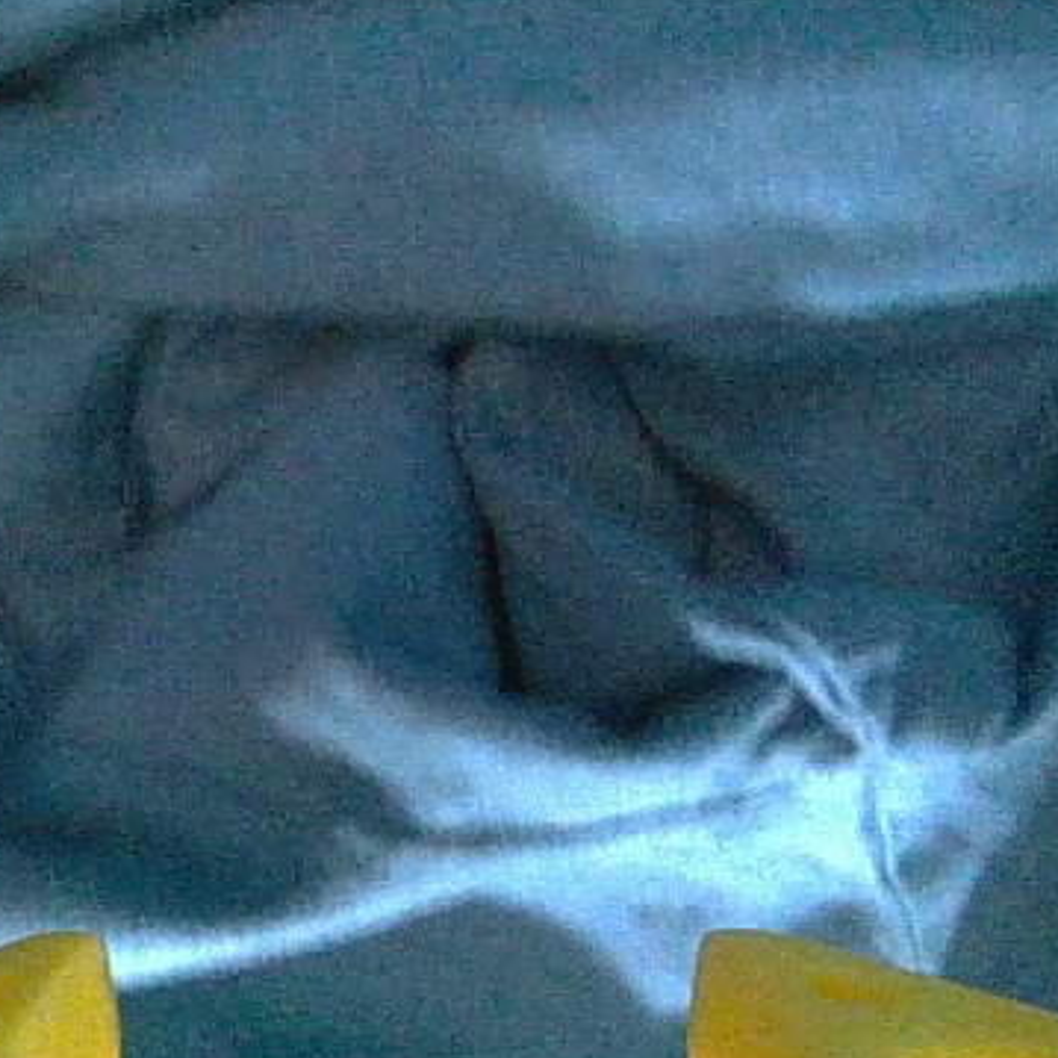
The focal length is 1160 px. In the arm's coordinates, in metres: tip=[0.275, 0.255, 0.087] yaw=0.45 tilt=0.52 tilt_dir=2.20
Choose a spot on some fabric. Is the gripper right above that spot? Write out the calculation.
Fabric: pixel (402, 434)
Going straight down, the gripper lands at: (437, 873)
Offset right in the picture ≈ -0.003 m
Offset up in the picture ≈ 0.051 m
Picture right, in the arm's axes = (cos(yaw), sin(yaw)) = (cos(0.45), sin(0.45)) = (0.900, 0.435)
Picture up, in the arm's axes = (-sin(yaw), cos(yaw)) = (-0.435, 0.900)
Move = offset right * picture right + offset up * picture up = -0.003 * (0.900, 0.435) + 0.051 * (-0.435, 0.900) = (-0.025, 0.045) m
New position = tip + move = (0.275, 0.255) + (-0.025, 0.045) = (0.250, 0.300) m
Length of the move = sqrt((-0.025)^2 + 0.045^2) = 0.051 m
Lined up (within 0.02 m)? 0.051 >= 0.02, so no
